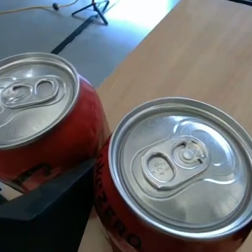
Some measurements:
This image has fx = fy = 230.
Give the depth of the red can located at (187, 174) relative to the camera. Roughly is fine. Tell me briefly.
8 centimetres, roughly.
